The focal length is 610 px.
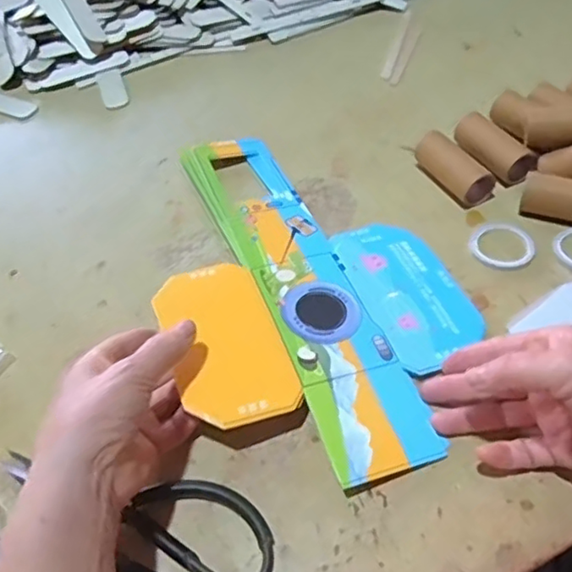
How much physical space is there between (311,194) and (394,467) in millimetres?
265

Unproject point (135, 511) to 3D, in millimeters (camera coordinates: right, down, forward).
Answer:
(-89, 134, 361)

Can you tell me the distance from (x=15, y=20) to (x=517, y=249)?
62.0 cm

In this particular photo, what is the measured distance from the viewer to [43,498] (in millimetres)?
272

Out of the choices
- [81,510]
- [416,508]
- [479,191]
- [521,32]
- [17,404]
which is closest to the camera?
[81,510]

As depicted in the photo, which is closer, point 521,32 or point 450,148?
point 450,148

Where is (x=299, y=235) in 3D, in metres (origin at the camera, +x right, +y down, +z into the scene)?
(0.011, -0.040, 0.488)

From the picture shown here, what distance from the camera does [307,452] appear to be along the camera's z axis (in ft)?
1.266

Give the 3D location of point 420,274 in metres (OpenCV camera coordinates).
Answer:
(0.102, -0.009, 0.462)

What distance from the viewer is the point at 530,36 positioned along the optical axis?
685mm

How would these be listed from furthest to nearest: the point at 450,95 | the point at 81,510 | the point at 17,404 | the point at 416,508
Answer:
the point at 450,95 > the point at 17,404 > the point at 416,508 > the point at 81,510

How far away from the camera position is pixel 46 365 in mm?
451

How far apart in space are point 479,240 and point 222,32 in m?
0.430

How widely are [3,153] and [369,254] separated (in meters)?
0.404

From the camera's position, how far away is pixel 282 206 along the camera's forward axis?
1.689 ft

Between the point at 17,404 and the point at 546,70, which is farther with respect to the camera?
the point at 546,70

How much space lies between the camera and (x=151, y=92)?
0.675 metres

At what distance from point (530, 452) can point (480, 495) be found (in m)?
0.039

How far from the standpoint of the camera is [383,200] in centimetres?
53.3

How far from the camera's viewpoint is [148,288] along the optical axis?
493 millimetres

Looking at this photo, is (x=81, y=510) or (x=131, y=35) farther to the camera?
(x=131, y=35)

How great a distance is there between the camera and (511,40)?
0.685 meters
